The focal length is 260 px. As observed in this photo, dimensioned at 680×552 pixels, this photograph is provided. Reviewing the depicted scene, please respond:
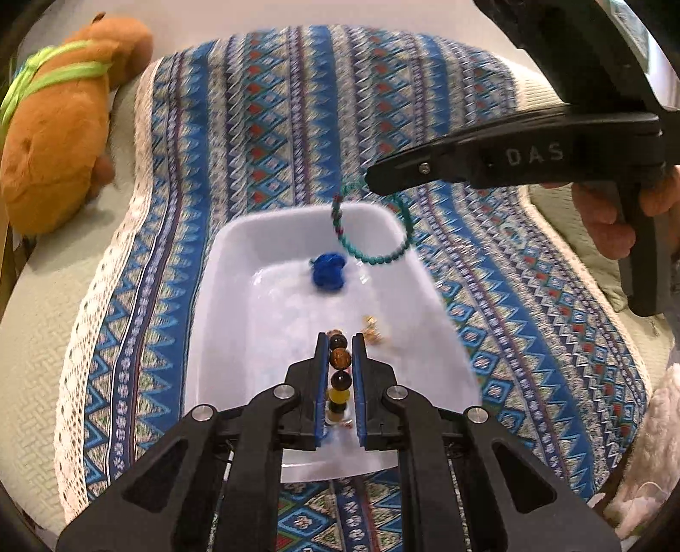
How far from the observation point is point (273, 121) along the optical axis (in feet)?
1.15

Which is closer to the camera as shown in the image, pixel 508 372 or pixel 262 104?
pixel 508 372

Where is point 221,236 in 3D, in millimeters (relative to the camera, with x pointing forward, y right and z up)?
(289, -141, 47)

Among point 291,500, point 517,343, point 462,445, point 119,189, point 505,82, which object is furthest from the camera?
point 505,82

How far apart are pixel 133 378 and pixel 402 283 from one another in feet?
0.97

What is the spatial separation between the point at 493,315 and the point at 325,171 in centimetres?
32.5

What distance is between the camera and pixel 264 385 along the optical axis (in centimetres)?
23.4

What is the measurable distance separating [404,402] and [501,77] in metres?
0.64

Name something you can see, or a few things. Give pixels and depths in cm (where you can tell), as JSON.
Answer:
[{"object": "white tray", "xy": [220, 296], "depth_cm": 23.3}, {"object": "brown-and-amber bead bracelet", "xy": [340, 359]}, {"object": "blue fabric flower", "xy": [327, 272], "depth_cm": 30.6}, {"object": "brown plush toy", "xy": [56, 125]}, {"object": "patterned blue blanket", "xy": [275, 125], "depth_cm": 35.5}, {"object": "fluffy white cloth", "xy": [657, 446]}]

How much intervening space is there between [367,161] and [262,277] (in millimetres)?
253

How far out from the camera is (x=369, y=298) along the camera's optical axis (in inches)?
12.36

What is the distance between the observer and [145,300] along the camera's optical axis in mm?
246

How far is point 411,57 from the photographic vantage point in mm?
338

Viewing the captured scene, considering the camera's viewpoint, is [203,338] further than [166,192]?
No

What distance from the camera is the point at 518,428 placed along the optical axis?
0.19 meters

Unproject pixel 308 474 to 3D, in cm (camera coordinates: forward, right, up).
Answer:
(12.9, -1.9, -12.4)

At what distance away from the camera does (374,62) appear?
0.34 metres

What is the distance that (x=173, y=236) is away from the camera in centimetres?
32.5
